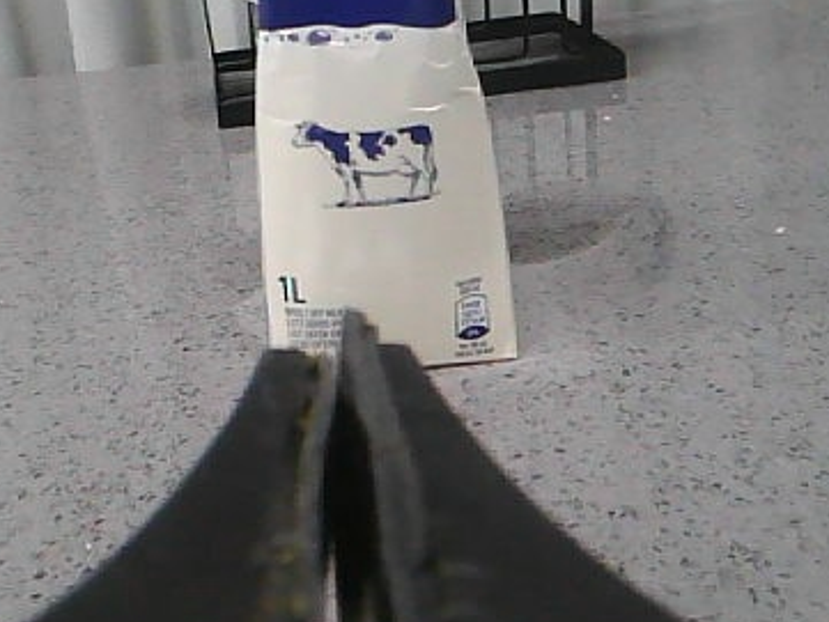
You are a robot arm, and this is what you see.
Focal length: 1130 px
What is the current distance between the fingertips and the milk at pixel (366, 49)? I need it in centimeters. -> The fingertips are 19.1 cm from the milk at pixel (366, 49).
